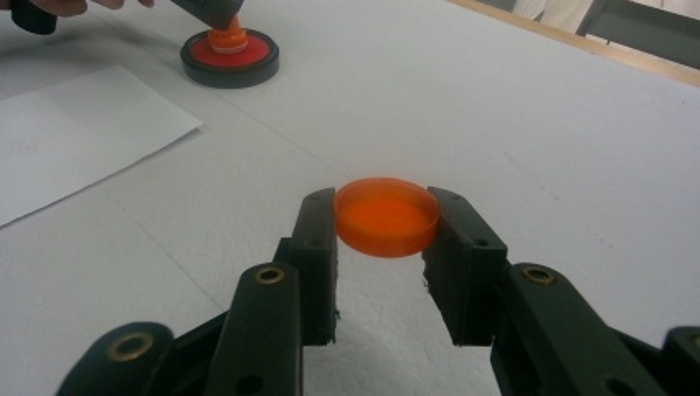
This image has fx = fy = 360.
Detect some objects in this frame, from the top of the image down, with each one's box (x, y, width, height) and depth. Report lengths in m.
- gray chair: [576, 0, 124, 69], 1.229 m
- red and black disc: [180, 30, 99, 57], 0.249 m
- white paper sheet: [0, 66, 201, 160], 0.196 m

